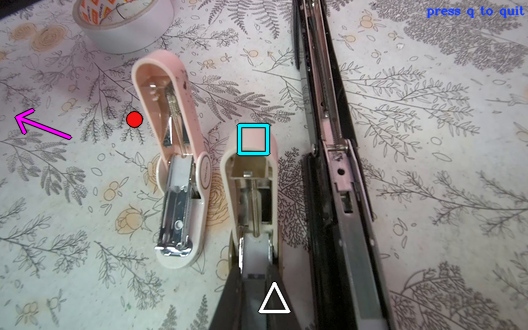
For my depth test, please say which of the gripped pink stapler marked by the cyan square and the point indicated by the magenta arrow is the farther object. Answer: The point indicated by the magenta arrow.
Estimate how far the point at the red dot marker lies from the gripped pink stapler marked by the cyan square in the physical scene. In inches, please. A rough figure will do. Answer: 6 inches.
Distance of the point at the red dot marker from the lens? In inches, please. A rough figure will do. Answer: 7 inches.
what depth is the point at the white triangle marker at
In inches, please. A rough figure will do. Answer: 3 inches.
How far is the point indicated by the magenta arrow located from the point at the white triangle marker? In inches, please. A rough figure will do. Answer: 10 inches.
